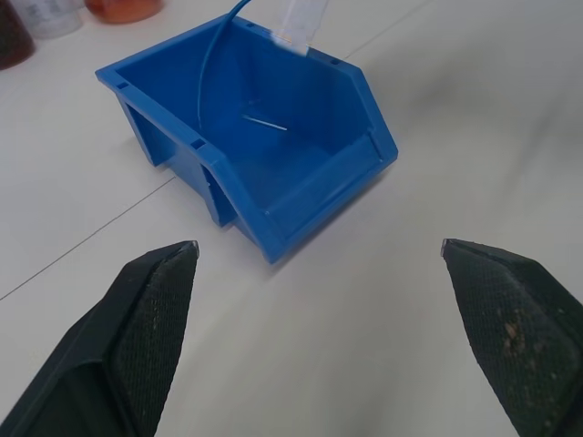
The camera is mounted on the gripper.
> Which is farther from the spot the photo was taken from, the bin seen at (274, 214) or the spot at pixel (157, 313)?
The bin seen at (274, 214) is deeper.
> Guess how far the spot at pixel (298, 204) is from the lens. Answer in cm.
I'd estimate 22.0 centimetres.
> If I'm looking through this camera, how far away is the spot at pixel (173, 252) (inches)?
I'd say 3.5 inches.
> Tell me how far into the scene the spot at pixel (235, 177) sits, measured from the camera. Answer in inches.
It's 7.8 inches away.
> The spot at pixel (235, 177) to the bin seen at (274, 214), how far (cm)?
It comes to 3.2 centimetres.
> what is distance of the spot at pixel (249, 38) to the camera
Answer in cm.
Approximately 28.8 centimetres.
